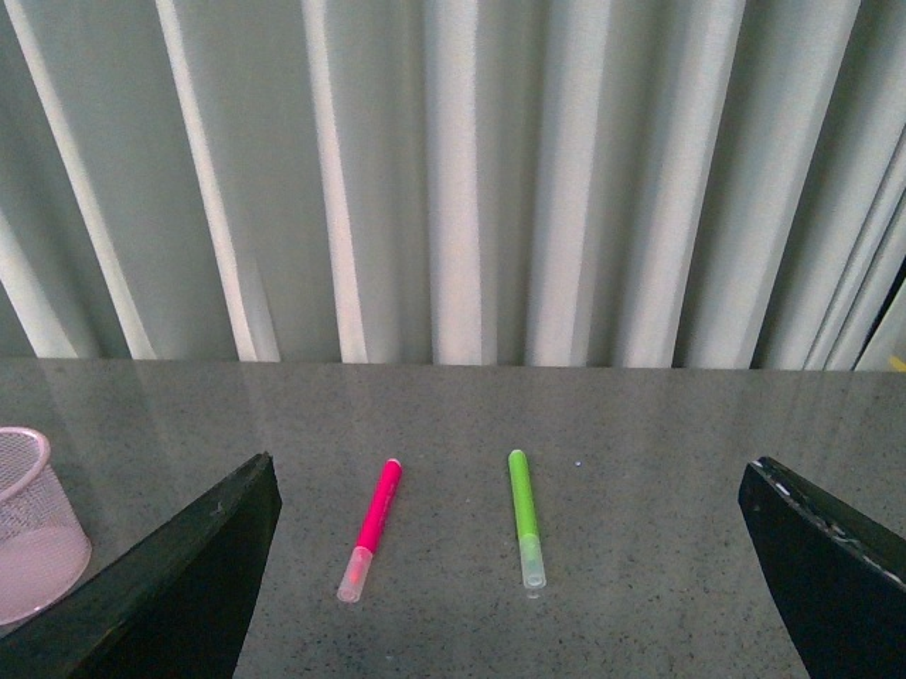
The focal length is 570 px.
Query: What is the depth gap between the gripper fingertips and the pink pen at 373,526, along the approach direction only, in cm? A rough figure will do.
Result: 23 cm or so.
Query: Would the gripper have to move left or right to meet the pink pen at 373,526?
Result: My answer: left.
